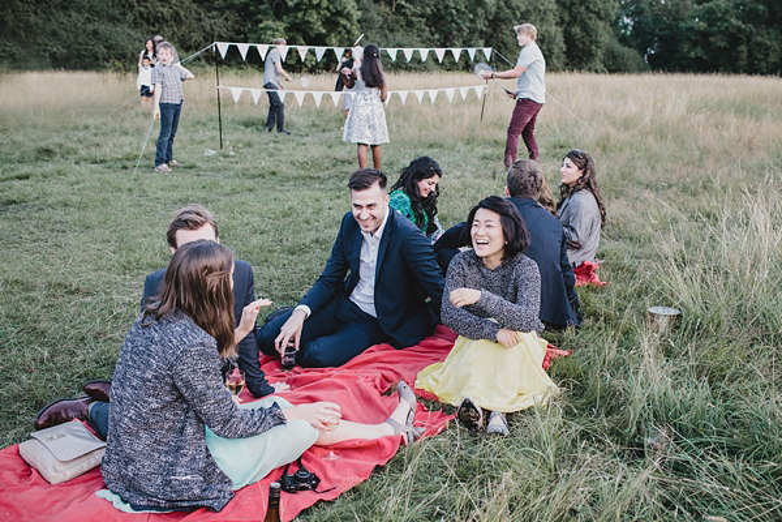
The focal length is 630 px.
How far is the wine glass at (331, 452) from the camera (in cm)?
315.0
